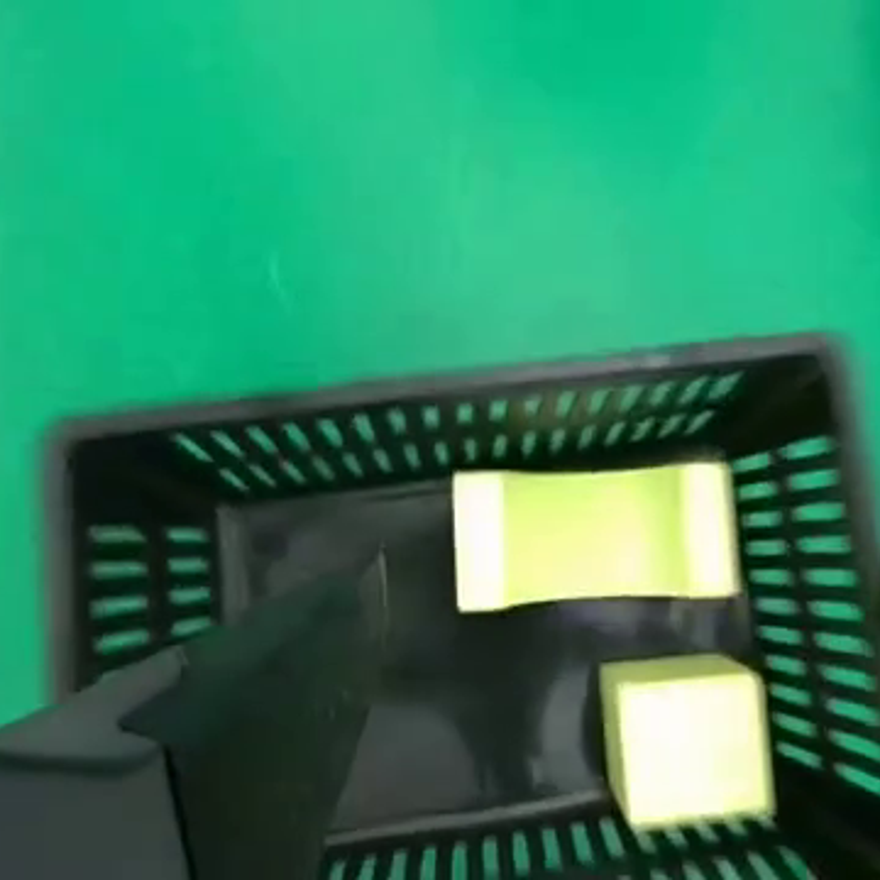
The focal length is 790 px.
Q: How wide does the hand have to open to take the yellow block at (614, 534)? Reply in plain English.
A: It measures about 1.1 inches.
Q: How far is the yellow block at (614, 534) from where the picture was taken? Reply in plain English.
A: That's 6.7 inches.
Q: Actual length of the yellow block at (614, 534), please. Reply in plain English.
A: It's about 2.2 inches long.
